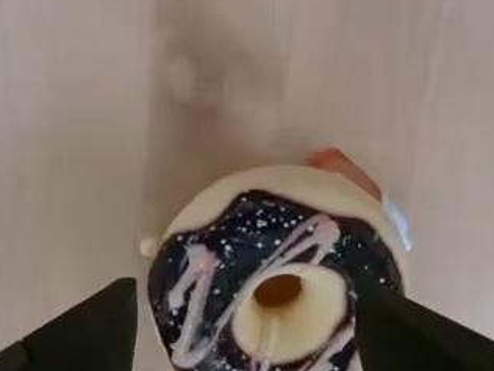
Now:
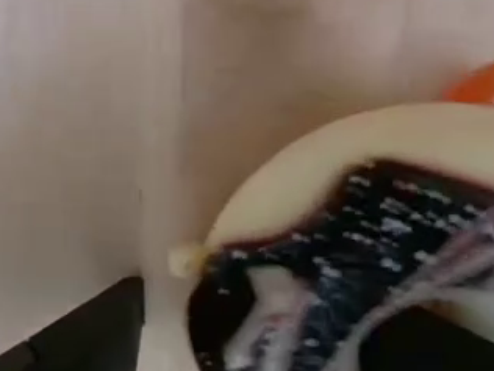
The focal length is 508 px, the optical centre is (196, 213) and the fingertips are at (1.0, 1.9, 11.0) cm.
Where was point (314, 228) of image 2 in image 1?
[222, 223]
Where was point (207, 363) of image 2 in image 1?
[157, 307]
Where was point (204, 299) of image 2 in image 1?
[159, 266]
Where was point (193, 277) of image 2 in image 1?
[153, 254]
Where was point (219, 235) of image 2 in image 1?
[172, 229]
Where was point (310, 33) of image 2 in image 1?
[223, 122]
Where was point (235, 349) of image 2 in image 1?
[174, 295]
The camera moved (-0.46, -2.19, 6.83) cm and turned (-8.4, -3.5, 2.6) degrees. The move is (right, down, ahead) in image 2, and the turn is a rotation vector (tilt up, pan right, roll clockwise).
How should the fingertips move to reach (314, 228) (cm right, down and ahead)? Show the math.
Same point in image 1: (222, 223)
Lens distortion: small
With the camera's turn undone = (222, 223) rotated by (8.4, 3.5, -2.6) degrees = (252, 146)
Shift in y = 146 - 228 = -82 px
Pixels from centre = 146 - 213 = -67 px
Depth = (focal length * move down - pixels from centre * move ahead) / shift = (508 * (-2.19) - (-67) * 6.83) / (-82) = (-1112.52 - (-457.61)) / (-82) = -654.91 / (-82) = 8.0 cm
Right of the camera = (x - centre x) * depth / focal length = (314 - 196) * 8.0 / 508 = 1.9 cm
Down from the camera = (y - centre y) * depth / focal length = (228 - 213) * 8.0 / 508 = 0.2 cm
From the fingertips = (right, down, depth) - fingertips = (1.9, 0.2, 8.0) - (1.0, 1.9, 11.0) = (0.9, -1.7, -3.0) cm
Would the fingertips close on that exact spot? no
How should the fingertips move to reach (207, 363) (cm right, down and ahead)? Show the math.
Same point in image 1: (157, 307)
Lens distortion: small
With the camera's turn undone = (157, 307) rotated by (8.4, 3.5, -2.6) degrees = (191, 232)
Shift in y = 232 - 363 = -131 px
Pixels from centre = 232 - 213 = 19 px
Depth = (focal length * move down - pixels from centre * move ahead) / shift = (508 * (-2.19) - 19 * 6.83) / (-131) = (-1112.52 - 129.77) / (-131) = -1242.29 / (-131) = 9.5 cm
Right of the camera = (x - centre x) * depth / focal length = (207 - 196) * 9.5 / 508 = 0.2 cm
Down from the camera = (y - centre y) * depth / focal length = (363 - 213) * 9.5 / 508 = 2.8 cm
From the fingertips = (right, down, depth) - fingertips = (0.2, 2.8, 9.5) - (1.0, 1.9, 11.0) = (-0.8, 0.9, -1.5) cm
Would the fingertips close on that exact spot? yes
